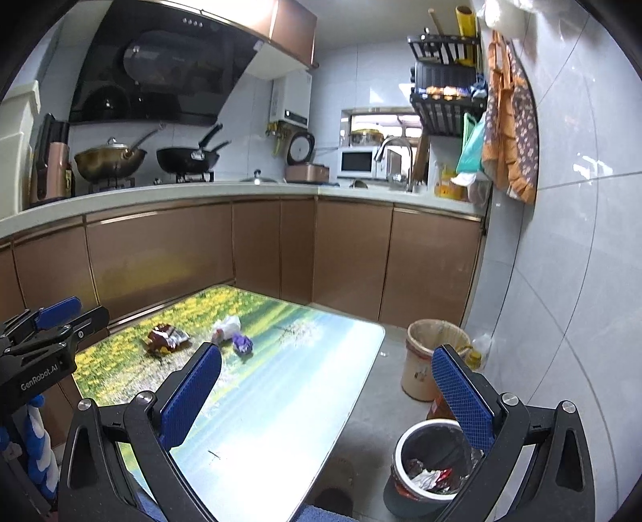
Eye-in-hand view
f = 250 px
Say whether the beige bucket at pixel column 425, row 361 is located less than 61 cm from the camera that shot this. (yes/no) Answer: no
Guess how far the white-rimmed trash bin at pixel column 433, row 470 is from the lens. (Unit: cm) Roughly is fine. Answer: approx. 50 cm
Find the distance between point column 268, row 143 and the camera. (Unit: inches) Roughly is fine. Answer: approx. 65 in
